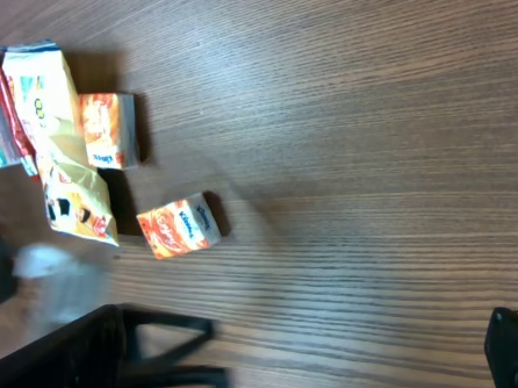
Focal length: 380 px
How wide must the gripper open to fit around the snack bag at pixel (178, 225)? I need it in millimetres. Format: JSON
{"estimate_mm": 49}
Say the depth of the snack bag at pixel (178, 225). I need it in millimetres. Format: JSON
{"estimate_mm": 358}
